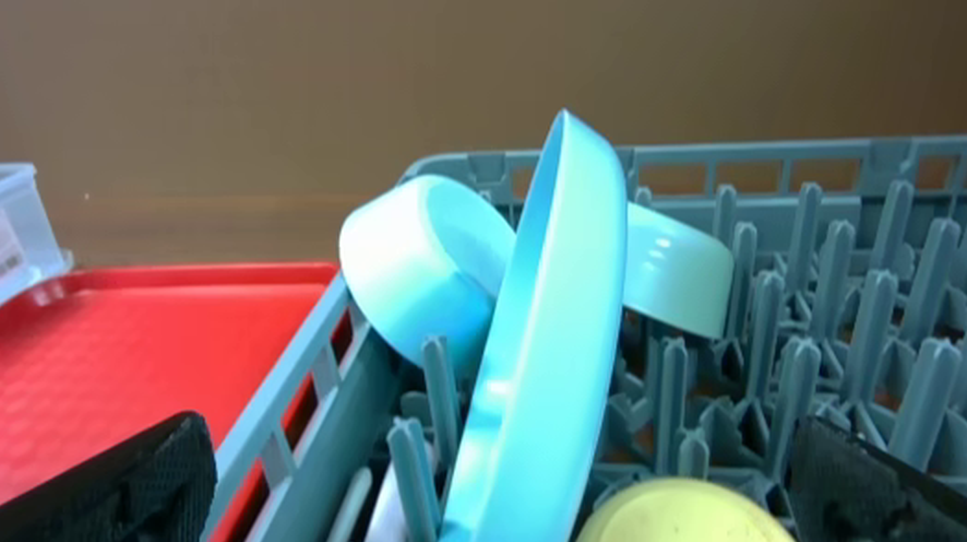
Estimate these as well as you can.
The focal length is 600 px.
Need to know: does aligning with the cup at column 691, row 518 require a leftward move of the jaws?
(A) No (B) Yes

(A)

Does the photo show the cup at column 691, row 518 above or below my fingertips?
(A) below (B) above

(A)

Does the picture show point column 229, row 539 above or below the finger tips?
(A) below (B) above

(A)

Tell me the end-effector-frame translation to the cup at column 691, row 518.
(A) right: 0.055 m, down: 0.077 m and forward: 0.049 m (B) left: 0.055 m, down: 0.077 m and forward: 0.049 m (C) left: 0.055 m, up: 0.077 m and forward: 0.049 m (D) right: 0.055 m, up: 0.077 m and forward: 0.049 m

(A)

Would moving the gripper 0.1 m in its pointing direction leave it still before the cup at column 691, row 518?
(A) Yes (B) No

(B)

